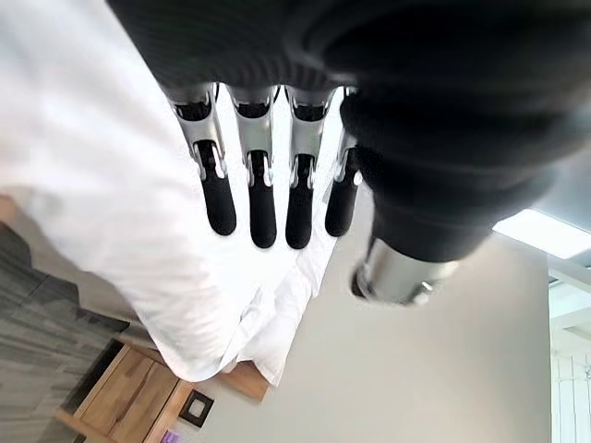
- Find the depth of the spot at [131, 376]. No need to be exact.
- 43 in.
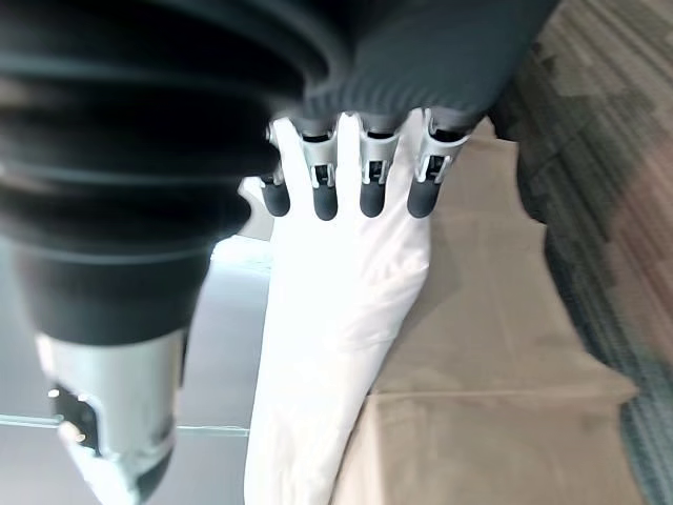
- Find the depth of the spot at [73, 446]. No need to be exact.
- 3 in.
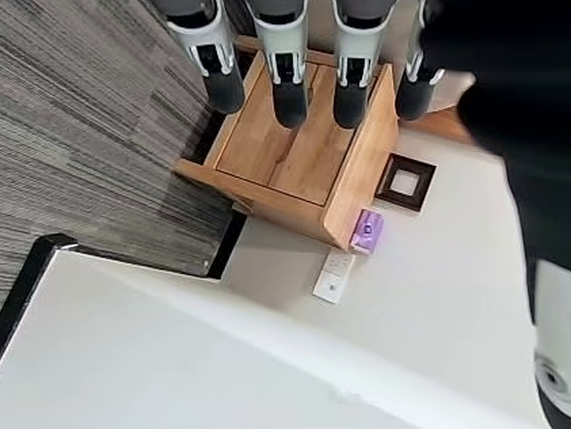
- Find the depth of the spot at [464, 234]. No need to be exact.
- 38 in.
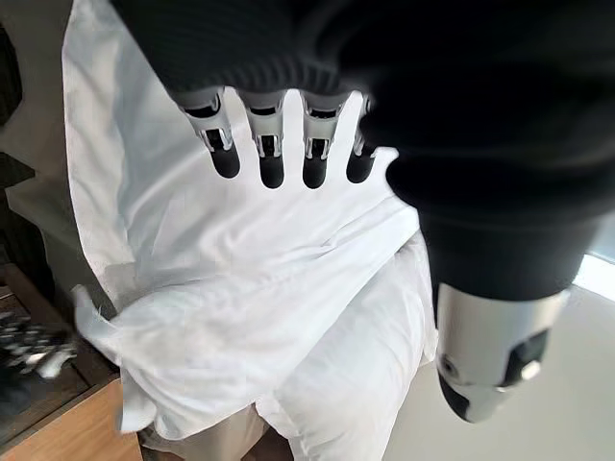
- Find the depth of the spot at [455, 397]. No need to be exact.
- 3 in.
